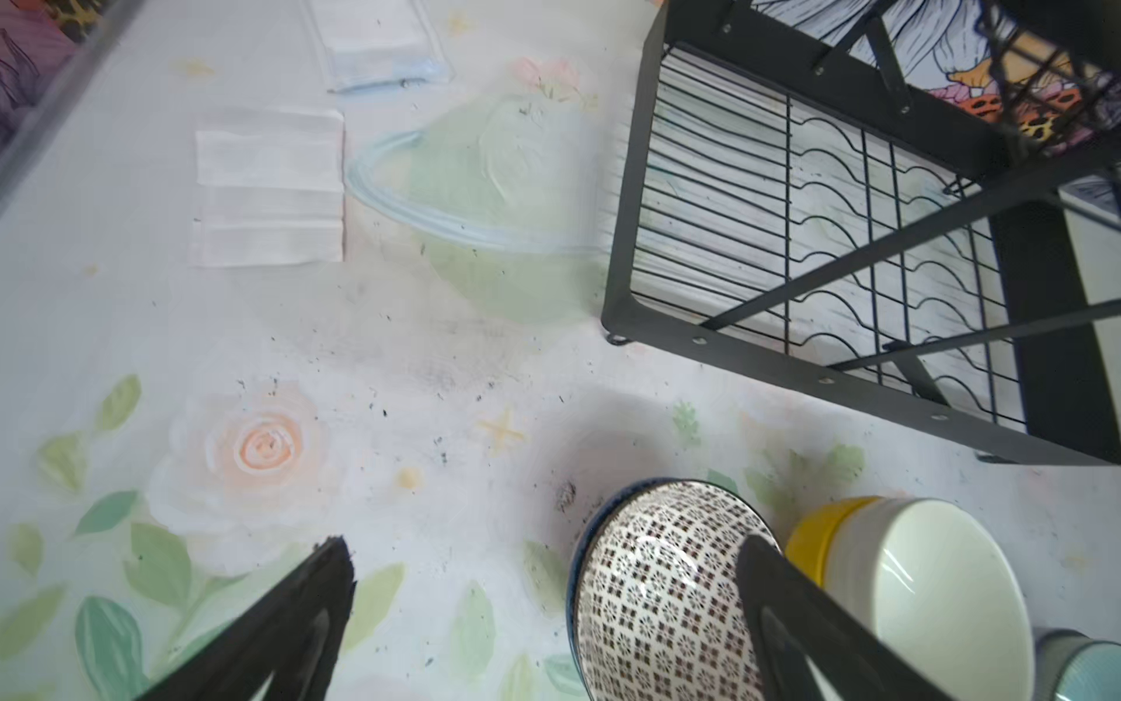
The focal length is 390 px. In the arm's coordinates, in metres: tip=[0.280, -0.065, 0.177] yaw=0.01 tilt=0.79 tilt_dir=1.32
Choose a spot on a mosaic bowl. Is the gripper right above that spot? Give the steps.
Mosaic bowl: pixel (660, 641)
Going straight down, the gripper lands at: (478, 502)
Error right in the picture ≈ 0.105 m
Error up in the picture ≈ -0.072 m
Picture right, in the arm's axes = (cos(yaw), sin(yaw)) = (cos(0.01), sin(0.01)) = (1.000, 0.010)
Picture up, in the arm's axes = (-sin(yaw), cos(yaw)) = (-0.010, 1.000)
Move = error right × picture right + error up × picture up = 0.105 × (1.000, 0.010) + (-0.072) × (-0.010, 1.000) = (0.106, -0.071) m
New position = tip + move = (0.280, -0.065) + (0.106, -0.071) = (0.386, -0.136) m
Distance to move = √(0.106² + (-0.071)²) = 0.128 m
Lined up (within 0.02 m)? 0.128 ≥ 0.02, so no
